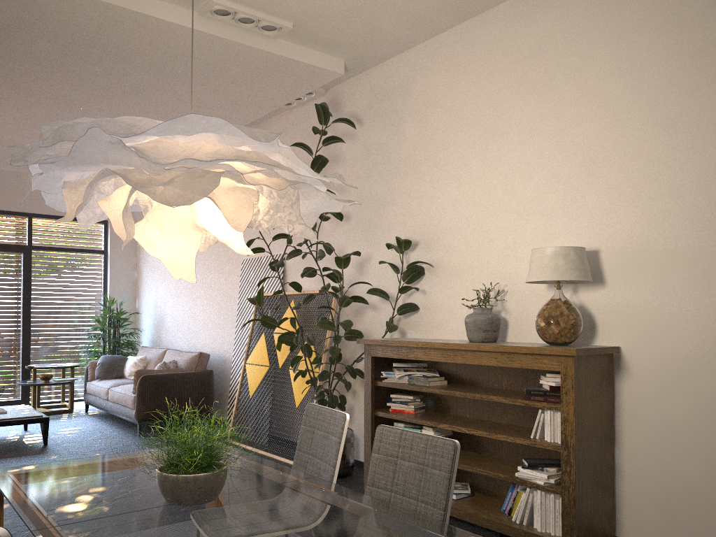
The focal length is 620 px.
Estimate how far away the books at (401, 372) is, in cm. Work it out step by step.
Edges: (381, 373), (425, 370)
True span ≈ 33.9 cm
Apparent span = √((425 - 381)² + (373 - 370)²) = 44 px
Distance = focal length · true span / apparent span = 620 · 33.9 / 44 = 477.7 cm
